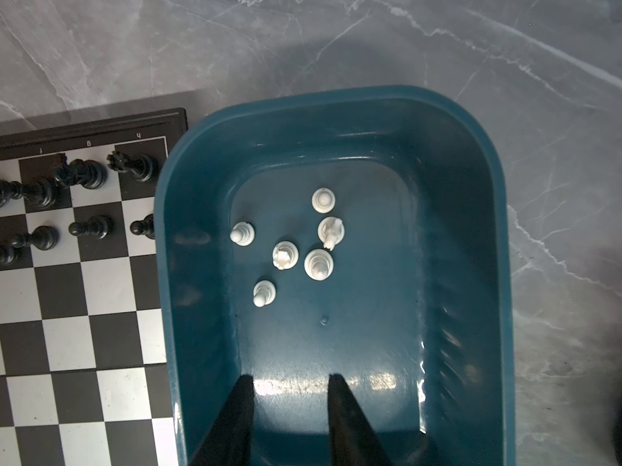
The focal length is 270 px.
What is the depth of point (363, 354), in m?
0.19
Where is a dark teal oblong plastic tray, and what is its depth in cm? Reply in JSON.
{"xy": [405, 322], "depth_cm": 18.9}
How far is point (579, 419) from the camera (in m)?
0.19
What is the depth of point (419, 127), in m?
0.14
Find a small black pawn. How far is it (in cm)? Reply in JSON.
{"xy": [98, 225], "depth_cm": 17.6}
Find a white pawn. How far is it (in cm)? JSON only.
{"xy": [243, 234], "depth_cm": 17.8}
